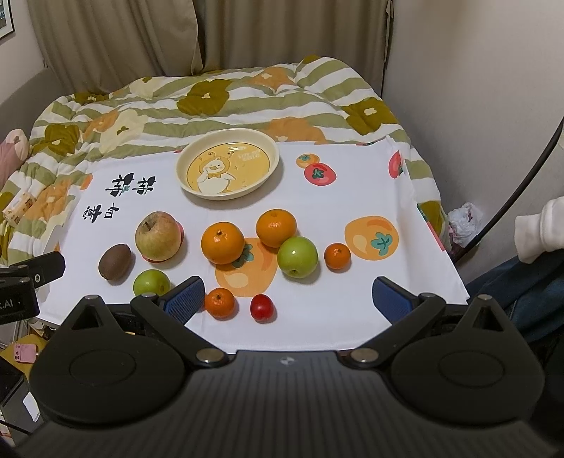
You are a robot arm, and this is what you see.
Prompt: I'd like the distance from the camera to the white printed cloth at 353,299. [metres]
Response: 0.33 meters

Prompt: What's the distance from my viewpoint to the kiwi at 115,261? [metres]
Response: 0.34 meters

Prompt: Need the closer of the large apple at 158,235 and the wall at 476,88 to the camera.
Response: The large apple

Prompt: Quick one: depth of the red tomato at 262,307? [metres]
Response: 0.31 meters

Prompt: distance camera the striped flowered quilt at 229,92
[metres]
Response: 0.99 meters

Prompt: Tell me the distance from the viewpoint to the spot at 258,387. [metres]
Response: 0.05 meters

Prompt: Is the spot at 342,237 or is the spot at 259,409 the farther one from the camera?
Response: The spot at 342,237

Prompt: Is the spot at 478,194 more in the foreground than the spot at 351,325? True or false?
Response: False

